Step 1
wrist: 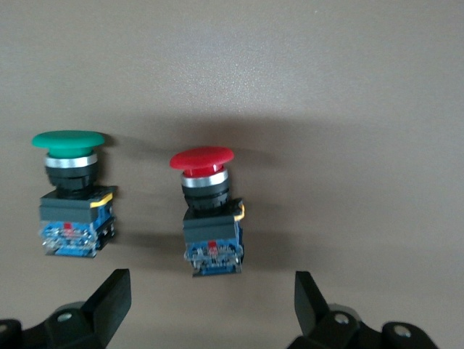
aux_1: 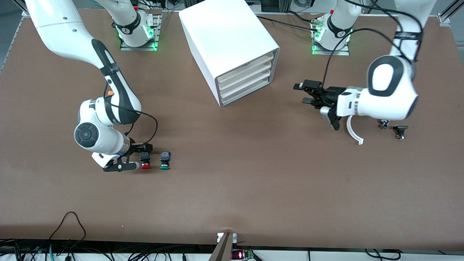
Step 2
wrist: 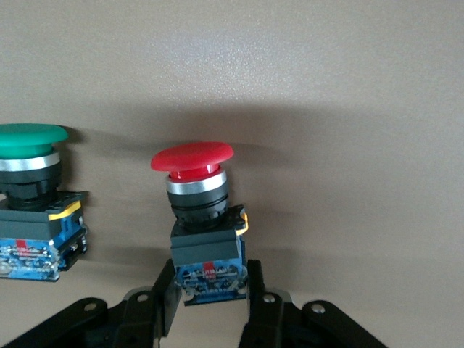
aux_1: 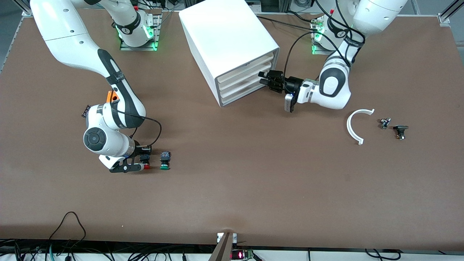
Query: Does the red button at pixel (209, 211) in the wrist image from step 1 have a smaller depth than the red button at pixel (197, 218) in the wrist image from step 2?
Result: No.
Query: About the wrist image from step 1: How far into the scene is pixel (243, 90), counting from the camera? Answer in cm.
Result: 17.7 centimetres.
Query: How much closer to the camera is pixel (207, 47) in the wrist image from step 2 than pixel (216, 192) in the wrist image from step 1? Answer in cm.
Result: 3.4 centimetres.
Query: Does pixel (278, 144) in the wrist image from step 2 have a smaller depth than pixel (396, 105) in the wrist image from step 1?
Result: Yes.
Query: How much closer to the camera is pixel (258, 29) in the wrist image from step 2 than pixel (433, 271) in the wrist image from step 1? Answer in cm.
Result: 6.9 centimetres.
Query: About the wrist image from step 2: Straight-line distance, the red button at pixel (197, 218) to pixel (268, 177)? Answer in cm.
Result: 4.5 centimetres.
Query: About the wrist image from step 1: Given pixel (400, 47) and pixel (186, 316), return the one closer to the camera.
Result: Pixel (400, 47).
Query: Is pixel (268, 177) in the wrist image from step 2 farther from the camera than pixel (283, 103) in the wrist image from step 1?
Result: No.
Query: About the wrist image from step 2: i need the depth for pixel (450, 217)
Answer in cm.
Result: 15.2 centimetres.
